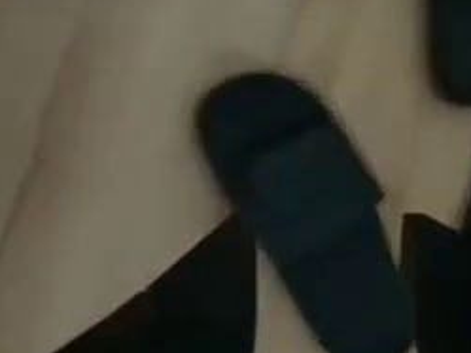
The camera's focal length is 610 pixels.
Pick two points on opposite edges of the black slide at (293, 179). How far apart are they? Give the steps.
Real span ~ 23.9 cm
Edge pixels: (228, 80), (405, 350)
Apparent span = sqrt((405 - 228)**2 + (350 - 80)**2) = 323 px
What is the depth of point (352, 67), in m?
0.48
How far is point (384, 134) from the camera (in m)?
0.49
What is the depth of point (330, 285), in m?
0.43
